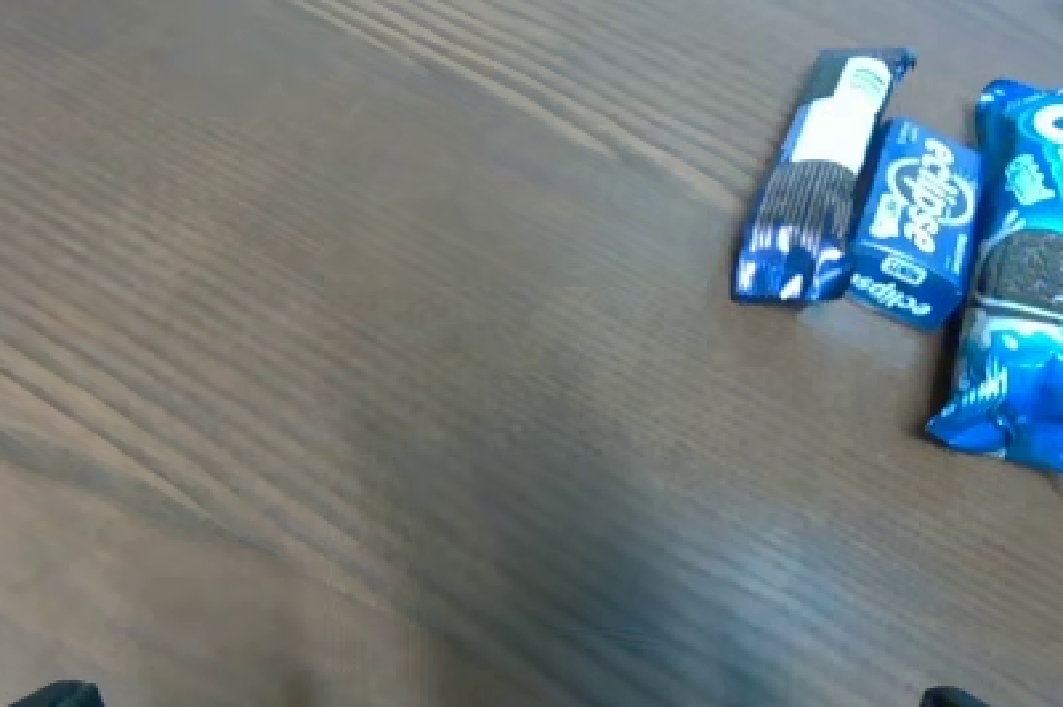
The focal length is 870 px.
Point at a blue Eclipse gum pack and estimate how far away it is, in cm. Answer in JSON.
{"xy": [910, 251], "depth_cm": 26.5}
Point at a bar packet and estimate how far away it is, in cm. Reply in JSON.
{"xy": [793, 261], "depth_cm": 25.8}
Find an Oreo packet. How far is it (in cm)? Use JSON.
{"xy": [1035, 413], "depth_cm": 23.0}
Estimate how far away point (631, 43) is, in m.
0.34
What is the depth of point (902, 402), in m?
0.26
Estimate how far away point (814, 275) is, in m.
0.26
